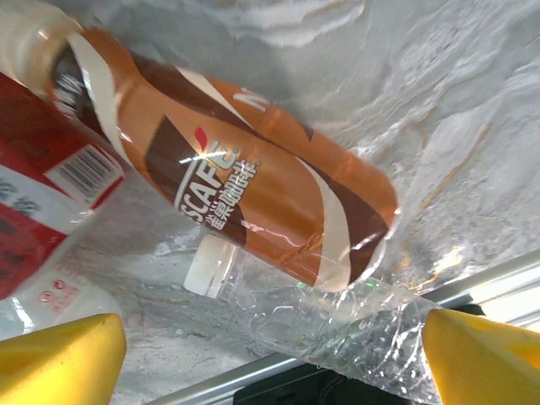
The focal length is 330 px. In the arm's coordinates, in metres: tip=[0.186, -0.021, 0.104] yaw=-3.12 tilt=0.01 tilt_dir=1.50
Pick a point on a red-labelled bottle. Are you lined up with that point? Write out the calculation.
Red-labelled bottle: pixel (42, 194)
Where the gripper would land: (273, 257)
Error right in the image ≈ -0.080 m
Error up in the image ≈ 0.028 m
Image right, in the arm's axes = (cos(yaw), sin(yaw)) = (cos(-3.12), sin(-3.12)) = (-1.000, -0.022)
Image up, in the arm's axes = (-sin(yaw), cos(yaw)) = (0.022, -1.000)
Move = error right × image right + error up × image up = -0.080 × (-1.000, -0.022) + 0.028 × (0.022, -1.000) = (0.081, -0.026) m
Goal = tip + move = (0.186, -0.021) + (0.081, -0.026) = (0.267, -0.047) m
Distance to move = √(0.081² + (-0.026)²) = 0.085 m
Lined up (within 0.02 m)? 0.085 ≥ 0.02, so no
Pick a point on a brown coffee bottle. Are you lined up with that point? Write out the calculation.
Brown coffee bottle: pixel (253, 202)
Where the gripper would land: (273, 257)
Error right in the image ≈ -0.008 m
Error up in the image ≈ 0.023 m
Image right, in the arm's axes = (cos(yaw), sin(yaw)) = (cos(-3.12), sin(-3.12)) = (-1.000, -0.022)
Image up, in the arm's axes = (-sin(yaw), cos(yaw)) = (0.022, -1.000)
Move = error right × image right + error up × image up = -0.008 × (-1.000, -0.022) + 0.023 × (0.022, -1.000) = (0.009, -0.023) m
Goal = tip + move = (0.186, -0.021) + (0.009, -0.023) = (0.195, -0.044) m
Distance to move = √(0.009² + (-0.023)²) = 0.025 m
Lined up (within 0.02 m)? 0.025 ≥ 0.02, so no
